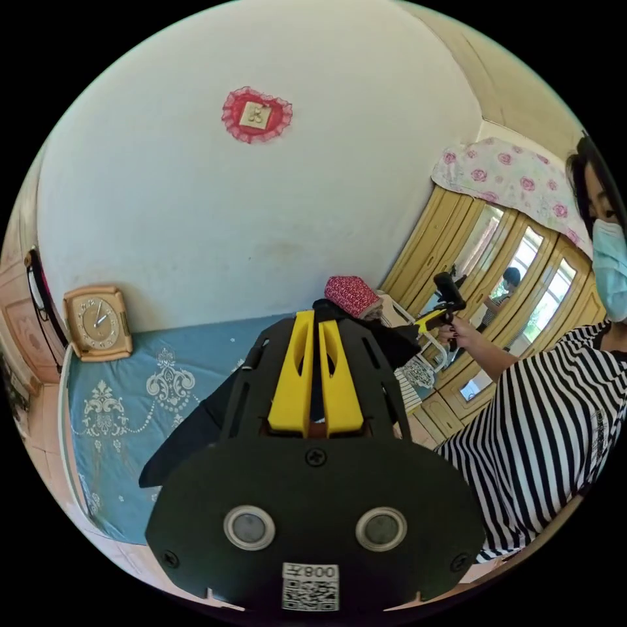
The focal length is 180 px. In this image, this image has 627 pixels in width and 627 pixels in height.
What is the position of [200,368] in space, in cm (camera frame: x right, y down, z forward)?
(-56.8, 24.1, 75.4)

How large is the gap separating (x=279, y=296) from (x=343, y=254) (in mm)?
502

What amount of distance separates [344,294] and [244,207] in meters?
0.698

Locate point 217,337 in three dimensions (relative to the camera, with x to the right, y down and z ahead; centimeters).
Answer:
(-55.5, 11.1, 92.1)

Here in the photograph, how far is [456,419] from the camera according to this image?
1.359 m

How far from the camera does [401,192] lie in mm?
1027

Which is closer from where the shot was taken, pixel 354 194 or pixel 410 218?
pixel 354 194

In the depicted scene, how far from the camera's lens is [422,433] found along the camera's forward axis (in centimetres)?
150.2

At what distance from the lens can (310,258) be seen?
3.449ft

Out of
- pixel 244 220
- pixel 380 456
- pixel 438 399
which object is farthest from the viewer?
pixel 438 399

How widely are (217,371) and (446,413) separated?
2.042 m

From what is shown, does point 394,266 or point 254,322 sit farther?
point 394,266

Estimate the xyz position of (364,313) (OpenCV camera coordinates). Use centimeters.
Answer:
(25.3, -2.2, 96.8)

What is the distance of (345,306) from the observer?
3.446ft

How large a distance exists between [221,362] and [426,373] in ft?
4.867

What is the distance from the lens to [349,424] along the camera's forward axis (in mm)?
61

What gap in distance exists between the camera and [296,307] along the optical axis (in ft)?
4.202

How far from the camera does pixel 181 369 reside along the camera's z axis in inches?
27.59

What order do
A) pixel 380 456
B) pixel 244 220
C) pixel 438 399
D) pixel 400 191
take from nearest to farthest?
pixel 380 456, pixel 244 220, pixel 400 191, pixel 438 399

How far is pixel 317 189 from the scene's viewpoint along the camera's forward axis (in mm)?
762

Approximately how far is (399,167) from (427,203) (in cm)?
56.5

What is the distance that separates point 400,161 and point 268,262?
104.5cm

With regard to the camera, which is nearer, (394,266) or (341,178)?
(341,178)
